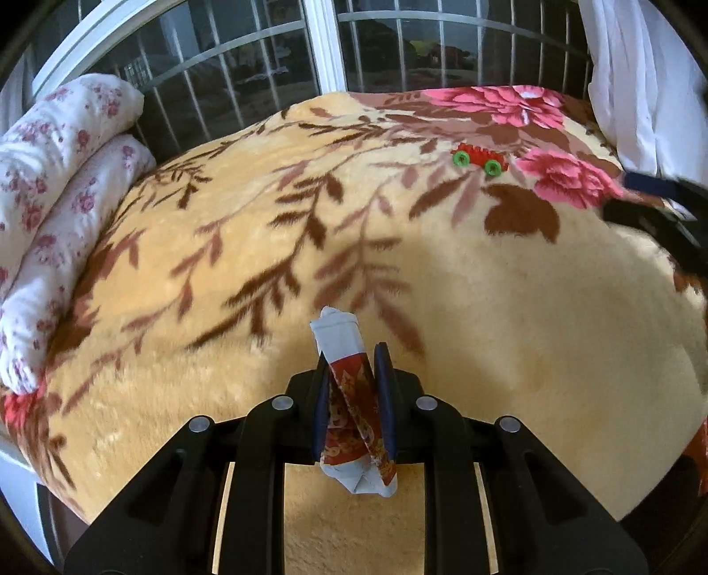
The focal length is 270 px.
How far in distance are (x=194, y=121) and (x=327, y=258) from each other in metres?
0.691

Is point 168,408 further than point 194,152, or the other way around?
point 194,152

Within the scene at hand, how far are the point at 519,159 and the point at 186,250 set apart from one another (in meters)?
0.424

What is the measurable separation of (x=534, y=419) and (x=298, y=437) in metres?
0.112

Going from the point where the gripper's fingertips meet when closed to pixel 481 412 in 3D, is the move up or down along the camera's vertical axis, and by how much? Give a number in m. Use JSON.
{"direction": "down", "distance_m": 0.028}

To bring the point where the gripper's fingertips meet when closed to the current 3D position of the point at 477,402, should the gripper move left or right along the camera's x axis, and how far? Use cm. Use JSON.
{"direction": "right", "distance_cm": 6.2}

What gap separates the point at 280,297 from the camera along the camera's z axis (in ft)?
0.644

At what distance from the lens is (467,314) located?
0.165 metres

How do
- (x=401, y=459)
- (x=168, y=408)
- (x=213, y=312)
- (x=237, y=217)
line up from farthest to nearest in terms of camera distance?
(x=237, y=217) → (x=213, y=312) → (x=168, y=408) → (x=401, y=459)

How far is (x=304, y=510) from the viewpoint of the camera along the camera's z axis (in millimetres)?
94

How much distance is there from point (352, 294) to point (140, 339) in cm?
18.7

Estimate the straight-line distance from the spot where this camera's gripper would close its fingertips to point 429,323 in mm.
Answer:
58

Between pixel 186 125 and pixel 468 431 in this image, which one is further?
pixel 186 125

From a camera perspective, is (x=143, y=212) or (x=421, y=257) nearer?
(x=421, y=257)

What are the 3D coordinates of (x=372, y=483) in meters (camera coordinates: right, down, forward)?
(0.007, 0.084, 0.094)

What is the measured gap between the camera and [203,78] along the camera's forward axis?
1.514 ft

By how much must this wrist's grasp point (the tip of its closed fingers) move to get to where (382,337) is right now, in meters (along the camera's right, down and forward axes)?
(0.017, -0.005, 0.030)

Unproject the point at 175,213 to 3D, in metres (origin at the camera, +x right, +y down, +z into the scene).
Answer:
(-0.232, -0.095, 0.285)

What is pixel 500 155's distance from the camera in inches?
10.47

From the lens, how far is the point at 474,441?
0.063m

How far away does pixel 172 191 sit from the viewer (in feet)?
1.104

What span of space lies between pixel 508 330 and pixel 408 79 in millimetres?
690

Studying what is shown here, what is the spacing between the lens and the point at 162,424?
0.122 meters

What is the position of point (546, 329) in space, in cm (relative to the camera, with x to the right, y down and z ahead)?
(12.2, 2.7, 14.1)

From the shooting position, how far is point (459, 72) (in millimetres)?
518

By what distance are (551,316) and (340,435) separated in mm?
153

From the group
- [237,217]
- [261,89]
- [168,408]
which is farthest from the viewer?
[261,89]
